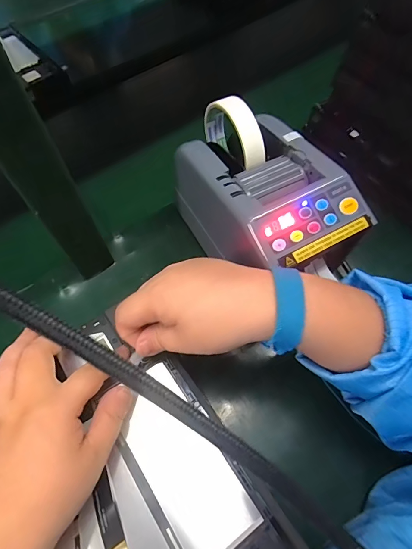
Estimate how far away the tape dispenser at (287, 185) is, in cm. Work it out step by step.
Opposite edges: (177, 149), (332, 277)
Actual size ≈ 20.0 cm
Apparent size = √((332 - 177)² + (277 - 149)²) = 201 px
Focal length ≈ 330 px
Distance from the camera = focal length · actual size / apparent size = 330 · 20.0 / 201 = 32.8 cm
